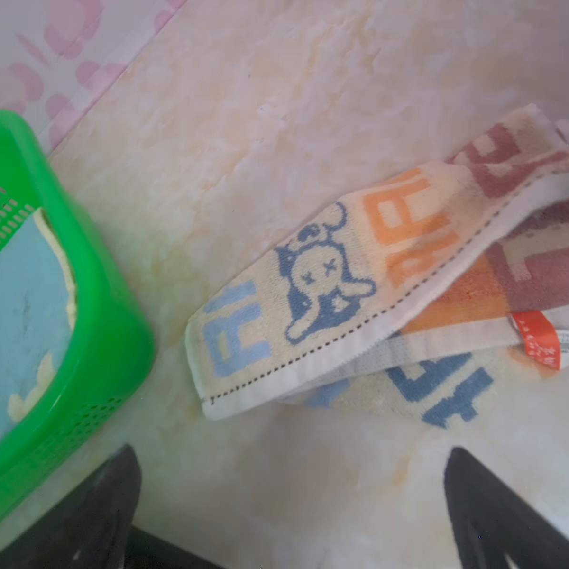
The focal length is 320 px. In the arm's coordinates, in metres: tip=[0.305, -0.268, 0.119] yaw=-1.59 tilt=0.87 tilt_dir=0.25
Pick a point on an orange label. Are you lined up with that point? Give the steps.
Orange label: at (532, 334)
Spot straight below the gripper: (340, 441)
Error right in the image ≈ 0.106 m
Error up in the image ≈ 0.050 m
Image right, in the arm's axes = (cos(yaw), sin(yaw)) = (cos(-1.59), sin(-1.59)) = (-0.019, -1.000)
Image up, in the arm's axes = (-sin(yaw), cos(yaw)) = (1.000, -0.019)
Move = error right * image right + error up * image up = 0.106 * (-0.019, -1.000) + 0.050 * (1.000, -0.019) = (0.048, -0.107) m
New position = tip + move = (0.305, -0.268) + (0.048, -0.107) = (0.353, -0.375) m
Distance to move = sqrt(0.048^2 + (-0.107)^2) = 0.117 m
Lined up (within 0.02 m)? 0.117 >= 0.02, so no
